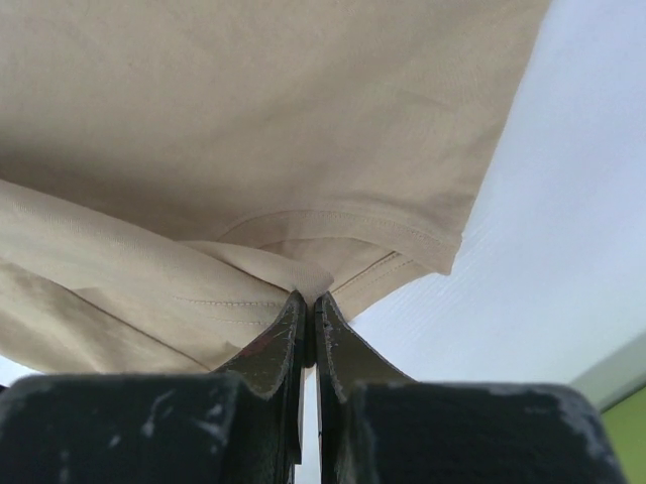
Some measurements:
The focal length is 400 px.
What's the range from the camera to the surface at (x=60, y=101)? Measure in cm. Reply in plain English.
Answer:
Approximately 17.5 cm.
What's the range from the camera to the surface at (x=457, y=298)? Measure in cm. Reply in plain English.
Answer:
Approximately 24.2 cm.
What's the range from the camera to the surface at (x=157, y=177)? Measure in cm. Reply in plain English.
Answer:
Approximately 19.4 cm.
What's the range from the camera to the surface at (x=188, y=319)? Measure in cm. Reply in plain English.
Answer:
Approximately 21.7 cm.
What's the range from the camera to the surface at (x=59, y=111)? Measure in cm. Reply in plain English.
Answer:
Approximately 17.7 cm.
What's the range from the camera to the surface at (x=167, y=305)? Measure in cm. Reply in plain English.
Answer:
Approximately 20.5 cm.
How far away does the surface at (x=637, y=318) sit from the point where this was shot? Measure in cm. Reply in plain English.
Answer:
I'd say 26.0 cm.
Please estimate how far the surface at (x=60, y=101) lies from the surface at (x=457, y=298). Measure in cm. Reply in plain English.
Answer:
Somewhere around 23.3 cm.
